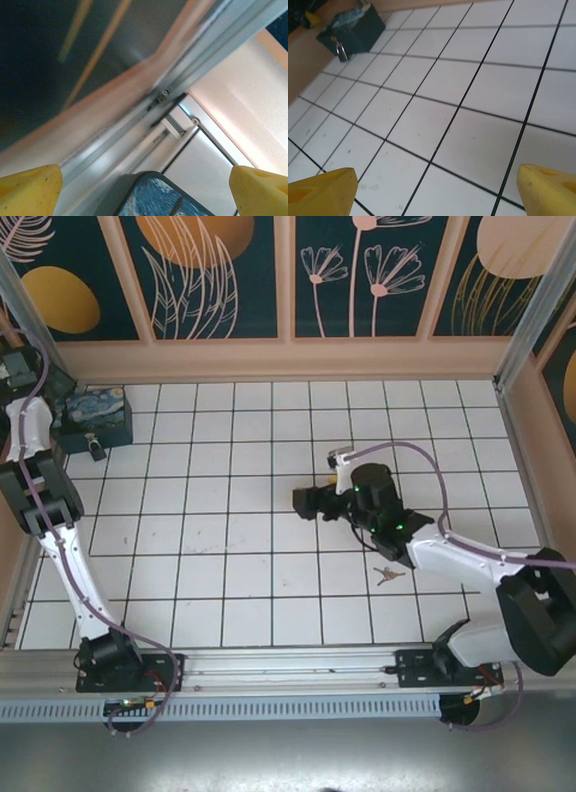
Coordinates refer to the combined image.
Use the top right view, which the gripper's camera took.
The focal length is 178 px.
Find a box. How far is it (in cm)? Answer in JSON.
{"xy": [353, 27], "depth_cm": 46.8}
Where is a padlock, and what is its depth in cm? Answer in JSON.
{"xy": [341, 50], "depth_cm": 52.4}
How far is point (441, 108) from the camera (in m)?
0.303
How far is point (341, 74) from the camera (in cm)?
50.8
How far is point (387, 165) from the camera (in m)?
0.282
